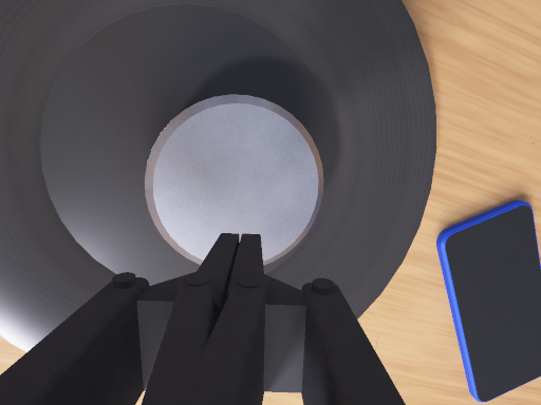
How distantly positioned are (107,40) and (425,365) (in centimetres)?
28.5

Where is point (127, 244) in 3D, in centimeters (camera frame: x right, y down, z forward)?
(-7.8, 2.3, 20.5)

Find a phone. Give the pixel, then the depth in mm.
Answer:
(495,296), 257 mm

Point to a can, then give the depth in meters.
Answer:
[234, 176], 0.173 meters

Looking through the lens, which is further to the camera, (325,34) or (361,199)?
(361,199)

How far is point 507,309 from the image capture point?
0.26 m

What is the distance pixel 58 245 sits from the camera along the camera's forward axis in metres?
0.20

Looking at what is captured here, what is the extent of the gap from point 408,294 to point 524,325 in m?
0.09

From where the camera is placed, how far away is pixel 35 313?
195 millimetres

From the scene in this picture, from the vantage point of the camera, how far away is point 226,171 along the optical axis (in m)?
0.17

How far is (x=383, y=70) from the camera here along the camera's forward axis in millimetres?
203

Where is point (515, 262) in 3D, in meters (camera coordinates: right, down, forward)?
(0.165, 0.040, 0.253)

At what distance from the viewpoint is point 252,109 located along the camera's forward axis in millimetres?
168

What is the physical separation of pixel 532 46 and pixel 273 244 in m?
0.20

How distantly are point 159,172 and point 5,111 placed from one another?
0.267 ft

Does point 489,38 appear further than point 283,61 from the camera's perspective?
Yes

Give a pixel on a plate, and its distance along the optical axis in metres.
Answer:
[165, 61], 0.189 metres

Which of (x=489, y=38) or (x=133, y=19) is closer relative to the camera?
(x=133, y=19)

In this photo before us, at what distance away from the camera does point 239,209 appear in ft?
0.58

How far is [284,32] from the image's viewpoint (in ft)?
0.64
